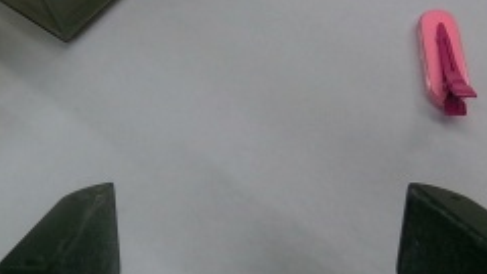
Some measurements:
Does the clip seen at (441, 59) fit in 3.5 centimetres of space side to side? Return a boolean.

true

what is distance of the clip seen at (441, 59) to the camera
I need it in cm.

16.8

